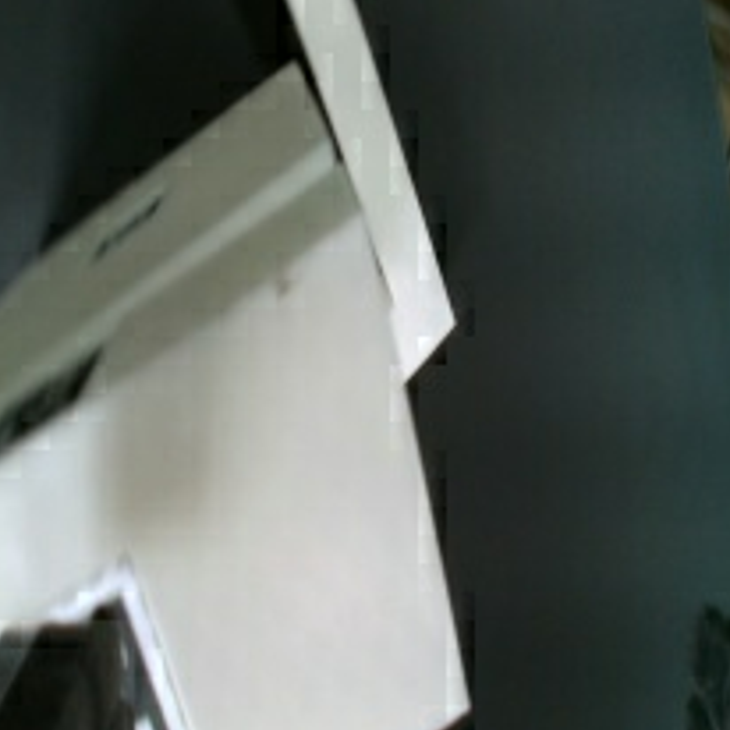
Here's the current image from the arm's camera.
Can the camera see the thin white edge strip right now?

yes

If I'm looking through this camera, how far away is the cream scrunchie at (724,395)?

cream scrunchie not found

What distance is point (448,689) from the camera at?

around 102 millimeters

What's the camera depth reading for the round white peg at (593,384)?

not visible

